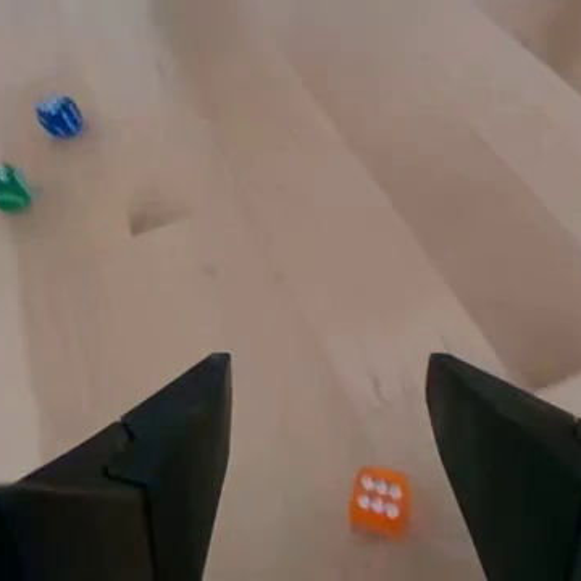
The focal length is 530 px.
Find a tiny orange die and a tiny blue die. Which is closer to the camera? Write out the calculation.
Tiny orange die: pixel (380, 499), depth ≈ 13.8 cm
Tiny blue die: pixel (60, 118), depth ≈ 23.4 cm
Compare the depths: 13.8 < 23.4
Closer: tiny orange die
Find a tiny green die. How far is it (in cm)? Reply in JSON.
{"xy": [5, 188], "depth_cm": 21.4}
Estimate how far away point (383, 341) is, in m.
0.168
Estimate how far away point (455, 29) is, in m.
0.243
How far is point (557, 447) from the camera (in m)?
0.066
